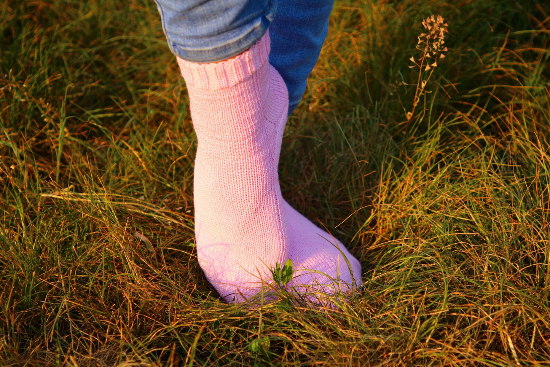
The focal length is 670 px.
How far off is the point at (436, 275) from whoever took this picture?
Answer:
Close to 86.1 centimeters.
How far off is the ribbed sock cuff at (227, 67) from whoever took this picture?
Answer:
Close to 70.0 centimeters.
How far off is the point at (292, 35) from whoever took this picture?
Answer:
Close to 86.5 centimeters.
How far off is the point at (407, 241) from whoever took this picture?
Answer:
Close to 92.9 centimeters.
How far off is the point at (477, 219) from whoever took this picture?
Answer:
Close to 89.1 centimeters.
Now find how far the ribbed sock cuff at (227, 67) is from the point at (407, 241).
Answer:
Best guess: 38.5 centimeters.
